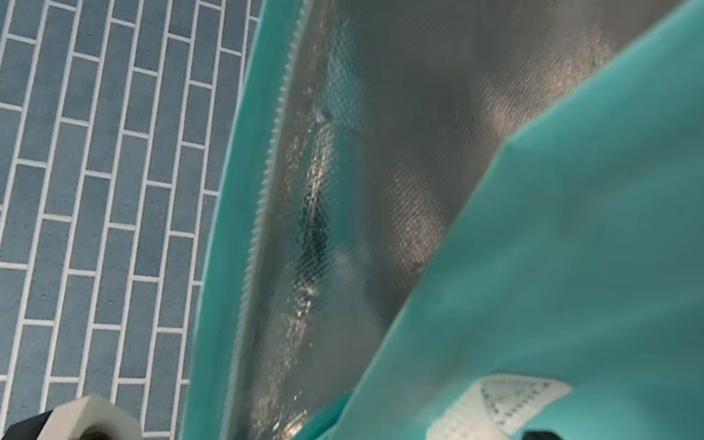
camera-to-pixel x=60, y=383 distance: 58.8 centimetres.
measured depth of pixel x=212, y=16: 73.3 centimetres.
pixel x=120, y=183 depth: 64.5 centimetres.
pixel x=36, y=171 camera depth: 59.4 centimetres.
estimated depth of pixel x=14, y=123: 58.7 centimetres.
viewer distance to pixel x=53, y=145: 60.8 centimetres.
